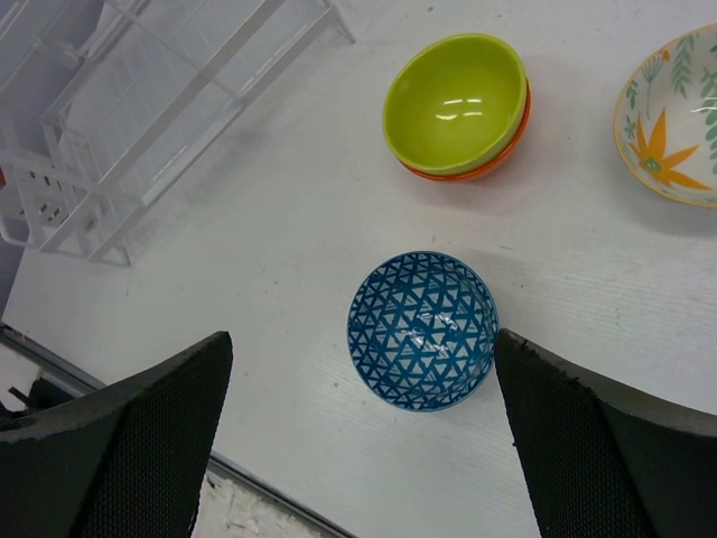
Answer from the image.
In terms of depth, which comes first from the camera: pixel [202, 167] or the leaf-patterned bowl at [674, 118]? the leaf-patterned bowl at [674, 118]
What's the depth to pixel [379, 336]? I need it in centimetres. 36.3 cm
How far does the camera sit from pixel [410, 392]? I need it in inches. 13.1 in
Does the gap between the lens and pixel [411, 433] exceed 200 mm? yes
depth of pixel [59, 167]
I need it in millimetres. 606 mm
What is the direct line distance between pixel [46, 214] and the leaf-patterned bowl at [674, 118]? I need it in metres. 0.677 m
